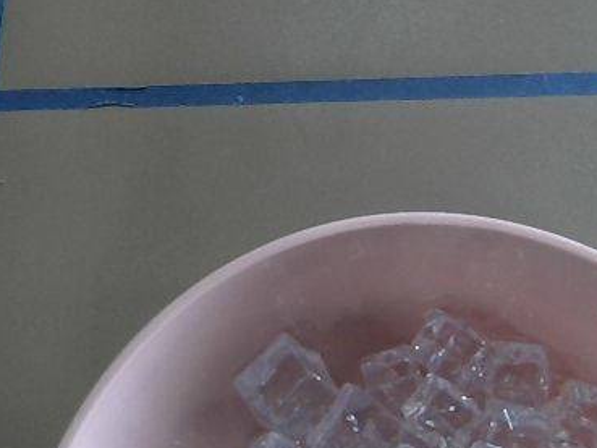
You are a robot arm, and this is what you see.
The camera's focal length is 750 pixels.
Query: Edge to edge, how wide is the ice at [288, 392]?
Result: Just about 1 in.
